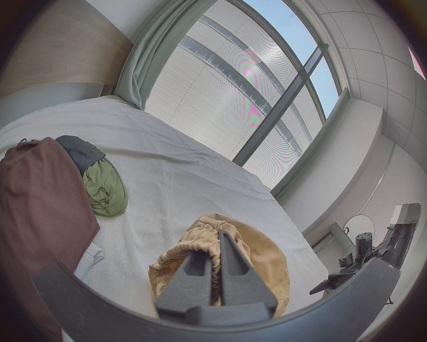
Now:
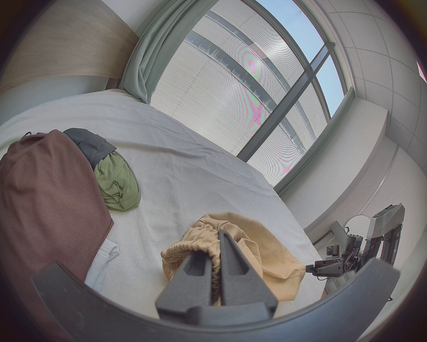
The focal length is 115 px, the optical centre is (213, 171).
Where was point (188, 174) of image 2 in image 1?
[178, 180]
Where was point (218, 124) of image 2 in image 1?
[213, 129]
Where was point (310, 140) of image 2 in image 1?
[306, 141]
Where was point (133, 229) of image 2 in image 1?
[118, 234]
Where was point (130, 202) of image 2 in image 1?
[116, 208]
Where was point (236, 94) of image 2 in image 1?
[229, 99]
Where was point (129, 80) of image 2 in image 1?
[123, 86]
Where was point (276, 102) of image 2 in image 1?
[271, 105]
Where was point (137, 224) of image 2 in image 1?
[122, 230]
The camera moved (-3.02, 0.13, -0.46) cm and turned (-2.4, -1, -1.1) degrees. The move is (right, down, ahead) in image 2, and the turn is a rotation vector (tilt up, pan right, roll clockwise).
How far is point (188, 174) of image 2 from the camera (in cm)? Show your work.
Same point in image 1: (178, 180)
Lens distortion: small
With the camera's turn undone = (178, 180) rotated by (2.4, 1, 1.1) degrees = (180, 174)
Parallax in x = 180 - 188 = -8 px, too small to triangulate
Depth by eye ≈ 43.8 cm
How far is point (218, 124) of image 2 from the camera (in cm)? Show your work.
Same point in image 1: (213, 129)
Lens distortion: small
With the camera's turn undone = (213, 129) rotated by (2.4, 1, 1.1) degrees = (216, 123)
Parallax in x = 216 - 218 = -2 px, too small to triangulate
Depth by eye ≈ 122.5 cm
